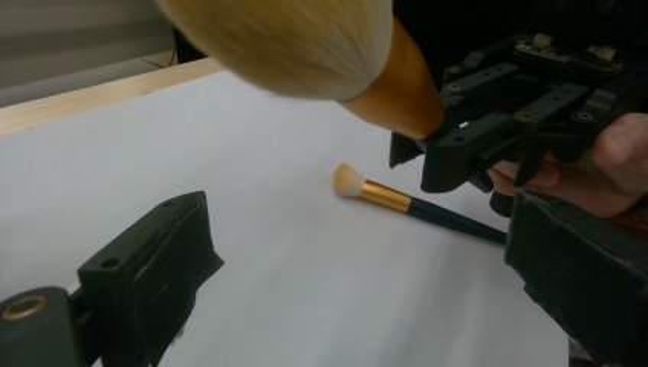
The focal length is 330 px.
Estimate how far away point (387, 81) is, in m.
0.085
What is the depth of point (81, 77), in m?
1.409
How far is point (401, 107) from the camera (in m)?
0.095
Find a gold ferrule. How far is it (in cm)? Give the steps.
Pixel: (379, 194)
Edge pixels: (363, 188), (409, 205)
Apparent span = sqrt((409 - 363)**2 + (205 - 188)**2) = 49 px
True span ~ 4.5 cm
Distance = focal length * true span / apparent span = 330 * 4.5 / 49 = 30.3 cm
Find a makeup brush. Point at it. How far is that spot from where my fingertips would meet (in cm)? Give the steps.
Where the fingertips would meet: pixel (352, 205), depth ~ 11.4 cm
Makeup brush: pixel (352, 187), depth ~ 31.0 cm
Ahead = object depth - fingertip depth = 31.0 - 11.4 = 19.6 cm
Right of the fingertips ~ 1.6 cm
Down from the fingertips ~ -0.4 cm
Total distance = sqrt(ahead**2 + right**2 + down**2) = sqrt(19.6**2 + 1.6**2 + (-0.4)**2) = 19.7 cm
